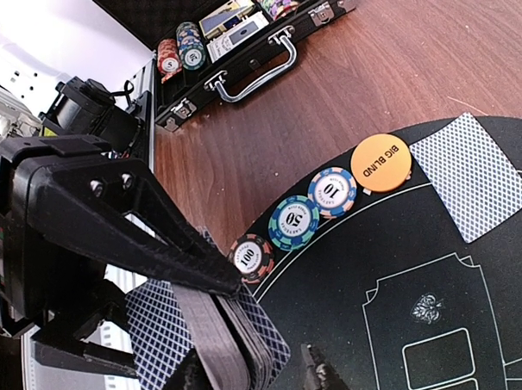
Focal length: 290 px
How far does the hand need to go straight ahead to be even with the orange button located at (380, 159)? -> Something like 14.2 centimetres.
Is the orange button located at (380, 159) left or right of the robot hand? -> That's right.
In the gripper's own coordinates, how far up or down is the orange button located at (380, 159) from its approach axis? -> Move the gripper 3.5 centimetres up.
